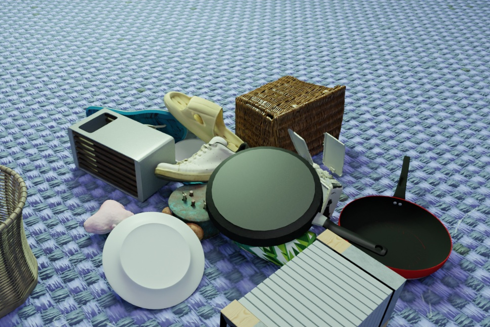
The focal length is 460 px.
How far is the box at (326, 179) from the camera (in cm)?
97.1
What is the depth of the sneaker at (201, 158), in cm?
103.6
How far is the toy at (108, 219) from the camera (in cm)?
95.8
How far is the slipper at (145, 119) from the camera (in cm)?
118.0
